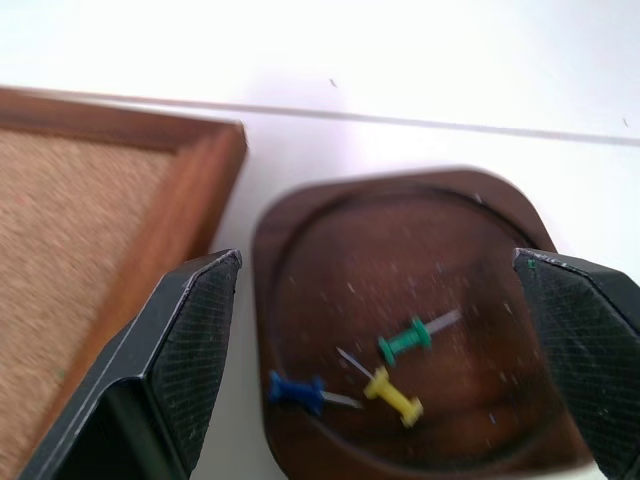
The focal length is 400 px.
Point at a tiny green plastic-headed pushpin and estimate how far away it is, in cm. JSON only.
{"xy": [418, 335], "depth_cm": 12.0}
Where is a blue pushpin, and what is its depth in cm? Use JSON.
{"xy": [310, 395], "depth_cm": 10.7}
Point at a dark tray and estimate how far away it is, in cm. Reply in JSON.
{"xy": [356, 257], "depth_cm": 13.4}
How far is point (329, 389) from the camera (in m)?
0.111
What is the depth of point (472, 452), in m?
0.105
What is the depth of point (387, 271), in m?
0.132
